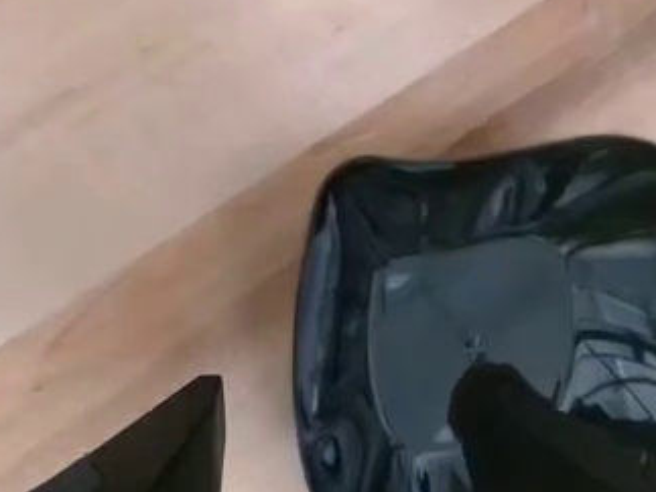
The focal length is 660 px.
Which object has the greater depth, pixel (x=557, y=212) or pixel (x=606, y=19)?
pixel (x=606, y=19)

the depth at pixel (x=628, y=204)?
about 10.2 centimeters

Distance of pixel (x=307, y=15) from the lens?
about 10.7 centimeters

